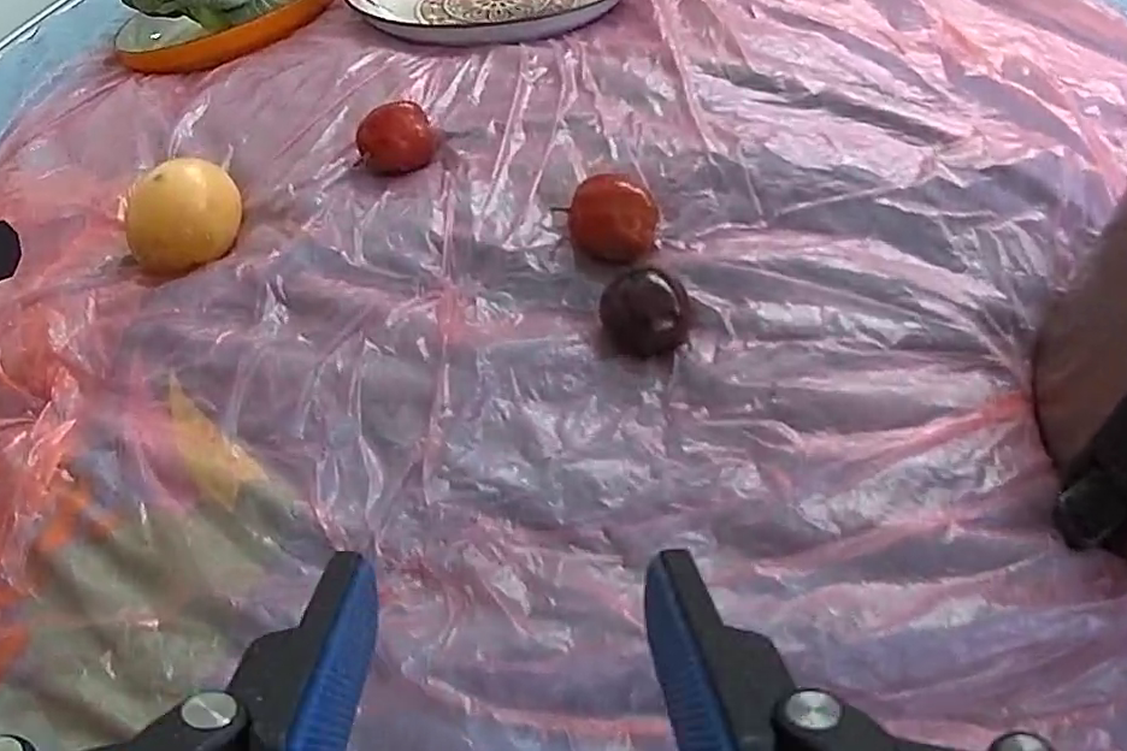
<question>Which is the smaller object in reality, the dark plum or the yellow round fruit at <183, 214>?</question>
<answer>dark plum</answer>
<question>i want the dark plum at <643, 313> where the yellow round fruit at <183, 214> is. how far left/right, up/down and forward/back in camera terms? Use centimeters. Positive means right and up and forward.</question>
<answer>-17.6, 4.6, 4.8</answer>
